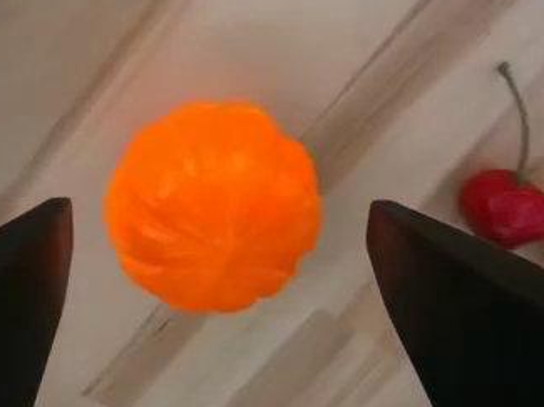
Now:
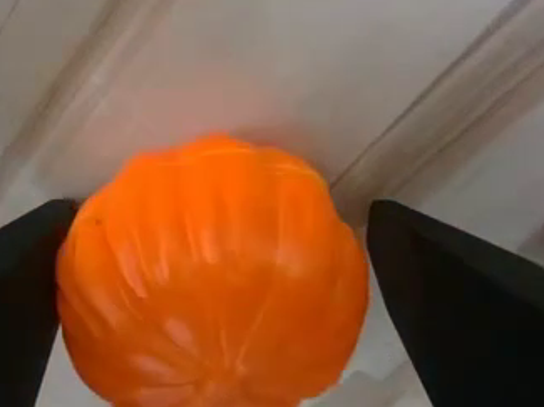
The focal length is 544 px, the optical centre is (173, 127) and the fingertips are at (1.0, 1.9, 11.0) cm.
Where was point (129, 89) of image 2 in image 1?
[152, 75]
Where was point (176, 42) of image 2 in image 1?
[187, 41]
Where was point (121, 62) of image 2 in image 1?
[148, 54]
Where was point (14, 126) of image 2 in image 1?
[68, 102]
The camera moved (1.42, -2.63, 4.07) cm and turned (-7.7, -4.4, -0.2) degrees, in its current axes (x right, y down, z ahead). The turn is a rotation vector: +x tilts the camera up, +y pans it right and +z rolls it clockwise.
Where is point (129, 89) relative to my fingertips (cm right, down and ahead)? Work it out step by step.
Match in image 1: (152, 75)
Lens distortion: small
Without the rotation = (152, 75) rotated by (7.7, 4.4, 0.2) degrees = (194, 0)
Disparity in y = 0 - 89 = -89 px
Pixels from centre = 0 - 127 = -127 px
Depth = (focal length * move down - pixels from centre * move ahead) / disparity = (544 * (-2.63) - (-127) * 4.07) / (-89) = (-1430.72 - (-516.89)) / (-89) = -913.83 / (-89) = 10.3 cm
Right of the camera = (x - centre x) * depth / focal length = (129 - 173) * 10.3 / 544 = -0.8 cm
Down from the camera = (y - centre y) * depth / focal length = (89 - 127) * 10.3 / 544 = -0.7 cm
From the fingertips = (right, down, depth) - fingertips = (-0.8, -0.7, 10.3) - (1.0, 1.9, 11.0) = (-1.8, -2.6, -0.7) cm
If I closed now, would that point be between the fingertips? no
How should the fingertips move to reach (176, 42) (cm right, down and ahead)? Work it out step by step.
Match in image 1: (187, 41)
Lens distortion: small
Without the rotation = (187, 41) rotated by (7.7, 4.4, 0.2) degrees = (231, -37)
Disparity in y = -37 - 42 = -79 px
Pixels from centre = -37 - 127 = -164 px
Depth = (focal length * move down - pixels from centre * move ahead) / disparity = (544 * (-2.63) - (-164) * 4.07) / (-79) = (-1430.72 - (-667.48)) / (-79) = -763.24 / (-79) = 9.7 cm
Right of the camera = (x - centre x) * depth / focal length = (176 - 173) * 9.7 / 544 = 0.1 cm
Down from the camera = (y - centre y) * depth / focal length = (42 - 127) * 9.7 / 544 = -1.5 cm
From the fingertips = (right, down, depth) - fingertips = (0.1, -1.5, 9.7) - (1.0, 1.9, 11.0) = (-0.9, -3.4, -1.3) cm
If I closed now, would that point be between the fingertips? no
